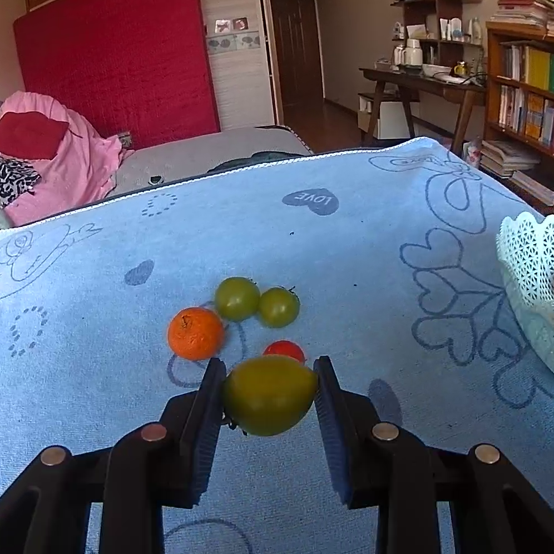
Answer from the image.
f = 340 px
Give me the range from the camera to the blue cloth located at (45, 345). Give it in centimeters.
It's about 25.3 centimeters away.
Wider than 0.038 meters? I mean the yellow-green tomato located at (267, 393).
No.
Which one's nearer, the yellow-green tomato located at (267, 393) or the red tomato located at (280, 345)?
The yellow-green tomato is closer to the camera.
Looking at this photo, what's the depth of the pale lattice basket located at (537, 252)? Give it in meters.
It's roughly 0.238 meters from the lens.
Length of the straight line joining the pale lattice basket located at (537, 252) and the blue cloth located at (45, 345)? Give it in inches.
~17.6 inches
